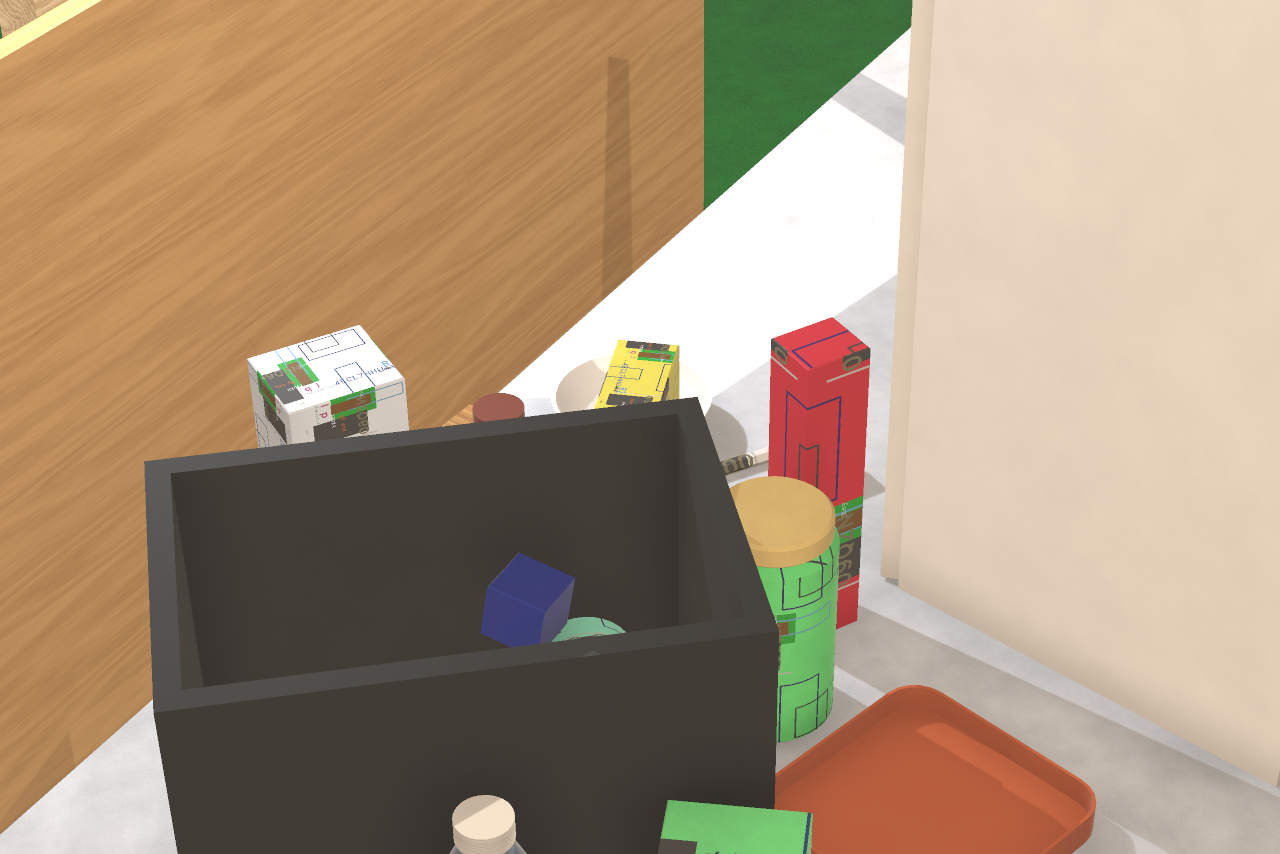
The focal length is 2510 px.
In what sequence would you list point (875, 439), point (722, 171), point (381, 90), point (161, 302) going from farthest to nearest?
point (722, 171) → point (381, 90) → point (161, 302) → point (875, 439)

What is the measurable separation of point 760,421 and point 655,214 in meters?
0.862

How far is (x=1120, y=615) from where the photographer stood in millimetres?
1456

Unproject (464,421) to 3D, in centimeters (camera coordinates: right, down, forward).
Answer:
(-11.7, -0.4, 167.3)

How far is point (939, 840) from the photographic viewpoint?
4.590ft

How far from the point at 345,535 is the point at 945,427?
366mm

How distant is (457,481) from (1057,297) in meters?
0.344

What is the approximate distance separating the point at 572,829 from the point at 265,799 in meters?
0.157

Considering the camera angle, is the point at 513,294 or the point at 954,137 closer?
the point at 954,137

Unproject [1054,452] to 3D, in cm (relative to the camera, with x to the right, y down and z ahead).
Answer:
(23.7, 1.5, 143.3)

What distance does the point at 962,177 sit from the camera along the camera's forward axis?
1385mm

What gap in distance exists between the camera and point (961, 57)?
1346 mm

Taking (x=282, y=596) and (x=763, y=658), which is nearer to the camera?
(x=763, y=658)

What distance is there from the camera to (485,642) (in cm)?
143.0

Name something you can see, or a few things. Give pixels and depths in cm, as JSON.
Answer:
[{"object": "cube", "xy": [527, 603], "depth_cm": 133.7}]

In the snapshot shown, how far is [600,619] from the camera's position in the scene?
54.63 inches

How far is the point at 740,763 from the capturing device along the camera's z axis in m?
1.261

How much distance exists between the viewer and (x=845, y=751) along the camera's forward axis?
1458 mm
